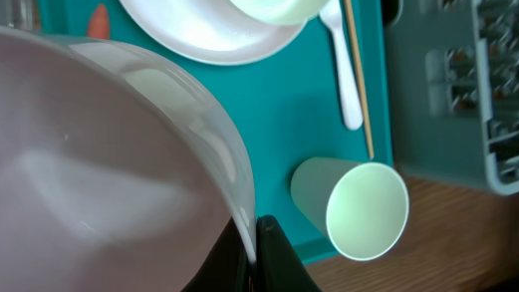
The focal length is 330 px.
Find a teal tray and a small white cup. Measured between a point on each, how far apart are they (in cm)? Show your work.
Teal tray: at (276, 93), depth ≈ 30.8 cm
Small white cup: at (349, 193), depth ≈ 29.5 cm
Difference across the image ≈ 11.4 cm
Depth difference = 30.8 - 29.5 = 1.3 cm
Straight-line distance = sqrt(difference across the image^2 + depth difference^2) = sqrt(11.4^2 + 1.3^2) = 11.5 cm
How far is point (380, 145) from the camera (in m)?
0.340
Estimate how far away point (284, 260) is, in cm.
6.5
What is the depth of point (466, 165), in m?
0.283
